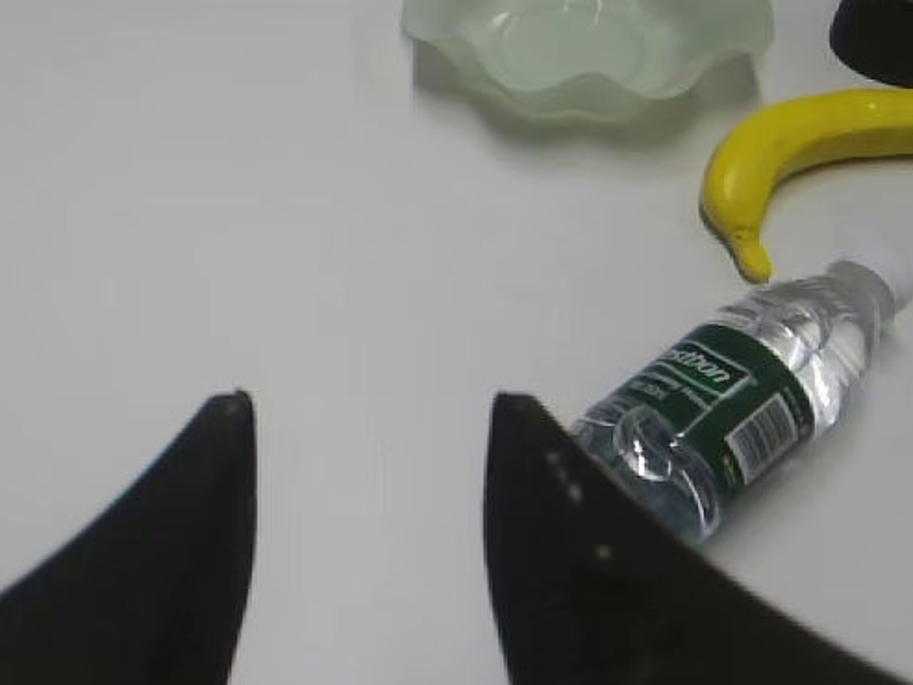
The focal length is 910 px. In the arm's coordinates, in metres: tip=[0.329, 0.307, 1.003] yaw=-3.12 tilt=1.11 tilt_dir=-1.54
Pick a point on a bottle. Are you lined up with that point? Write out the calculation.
Bottle: pixel (758, 382)
Where the gripper would land, going straight down: below the image
Gap right in the image ≈ 0.145 m
Gap up in the image ≈ 0.128 m
Image right, in the arm's axes = (cos(yaw), sin(yaw)) = (cos(-3.12), sin(-3.12)) = (-1.000, -0.022)
Image up, in the arm's axes = (-sin(yaw), cos(yaw)) = (0.022, -1.000)
Move = gap right · image right + gap up · image up = 0.145 · (-1.000, -0.022) + 0.128 · (0.022, -1.000) = (-0.142, -0.131) m
New position = tip + move = (0.329, 0.307) + (-0.142, -0.131) = (0.187, 0.176) m
Length of the move = √((-0.142)² + (-0.131)²) = 0.193 m
Lined up (within 0.02 m)? 0.193 ≥ 0.02, so no
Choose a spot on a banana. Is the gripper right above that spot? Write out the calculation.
Banana: pixel (869, 123)
Where the gripper would land, going straight down: below the image
Gap right in the image ≈ 0.258 m
Gap up in the image ≈ 0.297 m
Image right, in the arm's axes = (cos(yaw), sin(yaw)) = (cos(-3.12), sin(-3.12)) = (-1.000, -0.022)
Image up, in the arm's axes = (-sin(yaw), cos(yaw)) = (0.022, -1.000)
Move = gap right · image right + gap up · image up = 0.258 · (-1.000, -0.022) + 0.297 · (0.022, -1.000) = (-0.251, -0.303) m
New position = tip + move = (0.329, 0.307) + (-0.251, -0.303) = (0.078, 0.004) m
Length of the move = √((-0.251)² + (-0.303)²) = 0.393 m
Lined up (within 0.02 m)? 0.393 ≥ 0.02, so no
